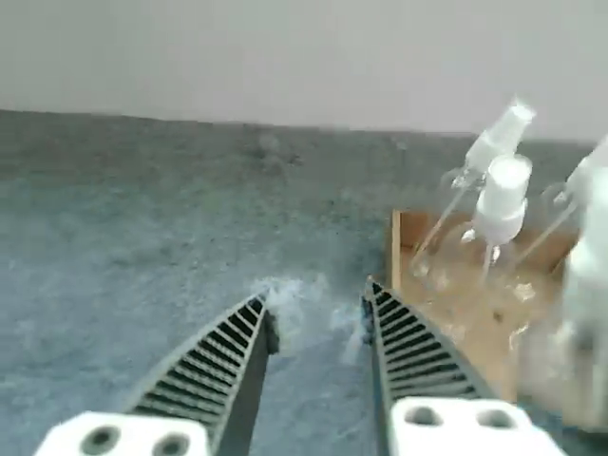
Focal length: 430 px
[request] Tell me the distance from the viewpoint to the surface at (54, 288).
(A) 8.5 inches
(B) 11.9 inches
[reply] (B) 11.9 inches
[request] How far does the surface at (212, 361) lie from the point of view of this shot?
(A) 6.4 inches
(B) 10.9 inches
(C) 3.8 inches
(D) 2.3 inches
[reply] (C) 3.8 inches
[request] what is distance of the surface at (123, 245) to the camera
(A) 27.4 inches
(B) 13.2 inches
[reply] (B) 13.2 inches
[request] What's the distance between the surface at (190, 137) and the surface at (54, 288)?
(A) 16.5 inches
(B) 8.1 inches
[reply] (B) 8.1 inches
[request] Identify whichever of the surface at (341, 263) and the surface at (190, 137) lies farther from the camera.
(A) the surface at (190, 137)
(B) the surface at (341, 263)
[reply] (A) the surface at (190, 137)
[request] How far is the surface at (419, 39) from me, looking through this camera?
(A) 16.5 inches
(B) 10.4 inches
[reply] (A) 16.5 inches
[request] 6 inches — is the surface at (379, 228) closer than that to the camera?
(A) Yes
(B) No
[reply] (B) No
